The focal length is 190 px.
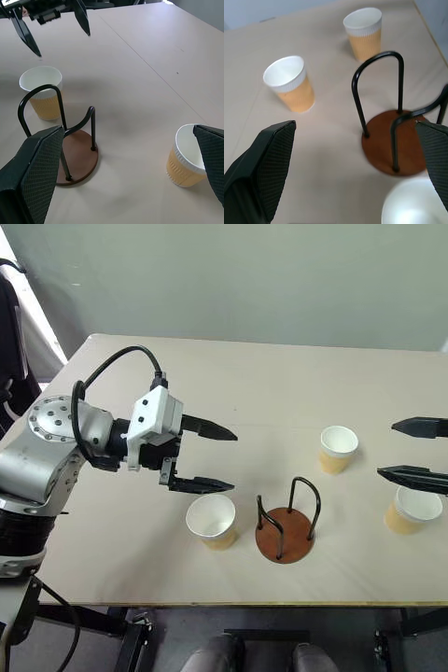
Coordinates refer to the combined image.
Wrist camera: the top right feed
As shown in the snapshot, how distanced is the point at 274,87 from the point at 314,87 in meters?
0.110

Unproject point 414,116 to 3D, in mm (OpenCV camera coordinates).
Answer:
(63, 4, 148)

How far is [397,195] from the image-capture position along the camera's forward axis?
165 mm

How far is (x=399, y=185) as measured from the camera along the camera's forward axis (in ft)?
0.518

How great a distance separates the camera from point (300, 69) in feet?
1.051

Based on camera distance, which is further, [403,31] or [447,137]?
[403,31]

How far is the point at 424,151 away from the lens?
0.092m

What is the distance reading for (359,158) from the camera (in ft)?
0.889

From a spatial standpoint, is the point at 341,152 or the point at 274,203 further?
the point at 341,152

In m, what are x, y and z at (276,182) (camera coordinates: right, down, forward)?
(-0.024, 0.029, 0.075)

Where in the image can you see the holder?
[396, 145]

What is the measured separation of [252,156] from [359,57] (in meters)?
0.361

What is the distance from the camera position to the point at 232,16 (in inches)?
32.42

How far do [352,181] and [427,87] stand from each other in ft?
0.654

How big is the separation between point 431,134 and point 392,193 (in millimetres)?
92

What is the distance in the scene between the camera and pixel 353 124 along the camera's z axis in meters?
0.308

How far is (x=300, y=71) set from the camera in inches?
11.68
